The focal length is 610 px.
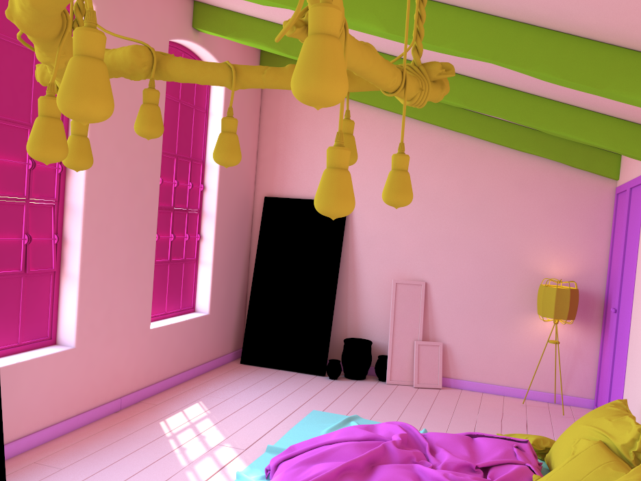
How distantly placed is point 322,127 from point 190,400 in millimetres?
3828

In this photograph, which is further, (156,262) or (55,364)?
(156,262)

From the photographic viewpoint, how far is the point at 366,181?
25.6 feet

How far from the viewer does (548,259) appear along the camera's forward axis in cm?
711

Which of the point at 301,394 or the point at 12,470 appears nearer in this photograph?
the point at 12,470

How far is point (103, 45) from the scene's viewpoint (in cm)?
116

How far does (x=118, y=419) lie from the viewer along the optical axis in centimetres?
549

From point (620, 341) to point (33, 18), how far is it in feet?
19.2

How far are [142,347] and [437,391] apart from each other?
3461mm

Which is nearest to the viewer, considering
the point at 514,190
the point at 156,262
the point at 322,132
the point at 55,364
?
the point at 55,364

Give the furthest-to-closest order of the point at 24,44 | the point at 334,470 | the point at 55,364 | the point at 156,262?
the point at 156,262, the point at 55,364, the point at 334,470, the point at 24,44

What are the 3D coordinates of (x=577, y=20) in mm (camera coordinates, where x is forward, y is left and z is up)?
(3373, -1432, 1222)

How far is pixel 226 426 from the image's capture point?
551 centimetres

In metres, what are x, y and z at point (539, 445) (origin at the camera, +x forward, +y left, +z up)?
(4.64, -1.69, -1.59)

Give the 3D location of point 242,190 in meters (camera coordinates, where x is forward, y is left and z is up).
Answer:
(7.91, 1.01, 0.64)

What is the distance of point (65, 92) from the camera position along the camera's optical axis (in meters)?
1.12

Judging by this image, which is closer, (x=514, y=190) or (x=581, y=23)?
(x=581, y=23)

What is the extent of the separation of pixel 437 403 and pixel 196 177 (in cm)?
381

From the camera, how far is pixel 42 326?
199 inches

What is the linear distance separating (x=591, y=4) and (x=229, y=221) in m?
5.28

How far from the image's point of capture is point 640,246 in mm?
5237

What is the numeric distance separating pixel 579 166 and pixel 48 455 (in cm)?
603

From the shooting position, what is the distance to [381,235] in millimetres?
7737
